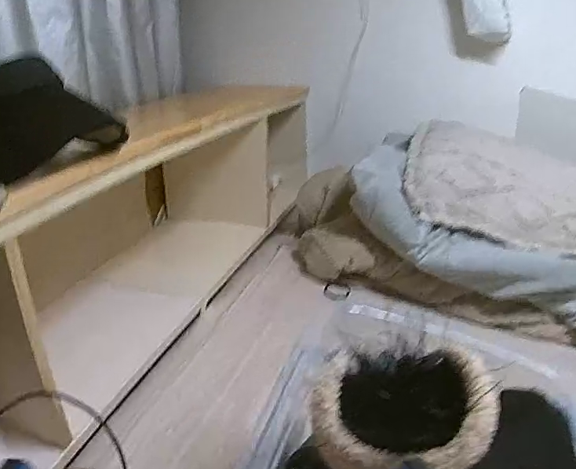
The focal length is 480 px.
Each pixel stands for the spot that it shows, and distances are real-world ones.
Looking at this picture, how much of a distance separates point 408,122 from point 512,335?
61.6 cm

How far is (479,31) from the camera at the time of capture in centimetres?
99.5

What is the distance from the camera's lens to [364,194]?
2.765ft

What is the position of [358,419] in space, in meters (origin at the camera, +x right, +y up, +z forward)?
(0.054, -0.131, 0.331)

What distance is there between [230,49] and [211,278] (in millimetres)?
715

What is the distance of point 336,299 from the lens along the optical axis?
857mm

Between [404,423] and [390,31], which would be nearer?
[404,423]

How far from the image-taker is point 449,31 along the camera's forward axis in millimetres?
1084

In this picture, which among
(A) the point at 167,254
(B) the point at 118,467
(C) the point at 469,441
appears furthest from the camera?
(A) the point at 167,254

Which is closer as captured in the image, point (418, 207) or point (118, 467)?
point (118, 467)

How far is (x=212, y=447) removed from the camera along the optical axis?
1.656ft

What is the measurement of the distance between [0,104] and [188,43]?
0.957 meters

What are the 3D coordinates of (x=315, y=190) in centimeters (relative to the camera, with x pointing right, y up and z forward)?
(5.9, 9.5, 103.5)

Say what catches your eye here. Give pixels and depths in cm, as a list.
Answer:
- long wooden shelf (74, 181): 43.9 cm
- black fur-trimmed boot (403, 416): 32.8 cm
- black visor cap (19, 126): 40.5 cm

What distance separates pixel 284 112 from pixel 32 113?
910mm

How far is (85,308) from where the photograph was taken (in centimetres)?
73.3

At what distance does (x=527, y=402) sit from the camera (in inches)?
12.98

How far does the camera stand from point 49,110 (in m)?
0.420
